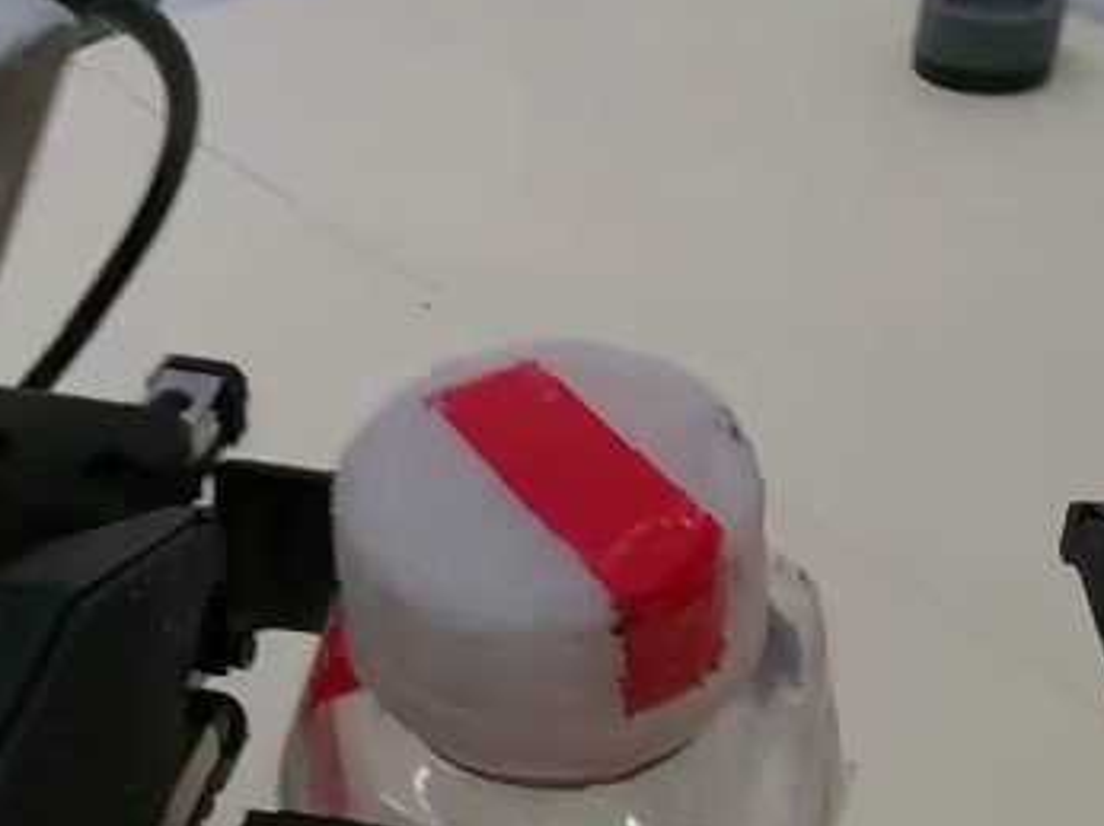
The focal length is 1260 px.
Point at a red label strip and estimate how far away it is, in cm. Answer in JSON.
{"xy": [642, 537], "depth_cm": 9.8}
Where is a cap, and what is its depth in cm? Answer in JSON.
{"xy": [550, 508], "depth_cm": 10.0}
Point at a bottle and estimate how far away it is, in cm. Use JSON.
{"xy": [572, 674], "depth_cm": 9.7}
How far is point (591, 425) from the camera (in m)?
0.107
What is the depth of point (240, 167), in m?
0.544
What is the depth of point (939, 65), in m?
0.565
